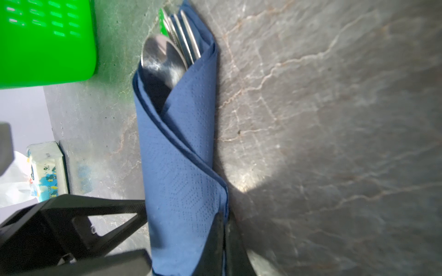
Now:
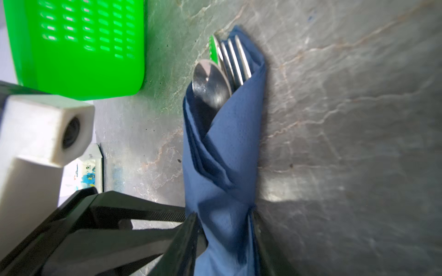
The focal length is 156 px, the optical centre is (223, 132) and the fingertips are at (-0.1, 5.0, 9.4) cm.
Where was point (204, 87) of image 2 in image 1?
[156, 65]
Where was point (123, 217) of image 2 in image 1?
[77, 215]
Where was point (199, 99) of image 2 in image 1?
[153, 77]
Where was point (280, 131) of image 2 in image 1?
[228, 101]
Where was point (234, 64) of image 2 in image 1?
[181, 36]
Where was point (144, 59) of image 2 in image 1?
[94, 39]
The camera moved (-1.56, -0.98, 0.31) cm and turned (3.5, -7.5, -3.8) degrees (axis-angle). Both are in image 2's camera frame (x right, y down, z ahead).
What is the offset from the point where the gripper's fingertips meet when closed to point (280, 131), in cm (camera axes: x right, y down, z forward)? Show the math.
Same point in image 1: (228, 101)
Lens distortion: small
Corrected for the turn = (228, 101) rotated by (-3.5, 7.5, 3.8) degrees = (250, 112)
Parallax in x = 250 − 280 = -30 px
Pixels from centre = 250 − 223 = 27 px
Depth = (focal length × move right − pixels from centre × move ahead) / parallax = (156 × (-1.56) − 27 × 0.31) / (-30) = (-243.36 − 8.37) / (-30) = -251.73 / (-30) = 8.4 cm
Right of the camera = (x − centre x) × depth / focal length = (280 − 223) × 8.4 / 156 = 3.1 cm
Down from the camera = (y − centre y) × depth / focal length = (131 − 132) × 8.4 / 156 = -0.1 cm
From the fingertips = (right, down, depth) − fingertips = (3.1, -0.1, 8.4) − (-0.1, 5.0, 9.4) = (3.2, -5.1, -1.0) cm
Between the fingers? no
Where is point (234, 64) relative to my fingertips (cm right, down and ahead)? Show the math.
Same point in image 1: (181, 36)
Lens distortion: small
Corrected for the turn = (181, 36) rotated by (-3.5, 7.5, 3.8) degrees = (209, 49)
Parallax in x = 209 − 234 = -25 px
Pixels from centre = 209 − 223 = -14 px
Depth = (focal length × move right − pixels from centre × move ahead) / parallax = (156 × (-1.56) − (-14) × 0.31) / (-25) = (-243.36 − (-4.34)) / (-25) = -239.02 / (-25) = 9.6 cm
Right of the camera ≈ 0.7 cm
Down from the camera ≈ -4.0 cm
From the fingertips = (right, down, depth) − fingertips = (0.7, -4.0, 9.6) − (-0.1, 5.0, 9.4) = (0.8, -9.0, 0.2) cm
Between the fingers? no
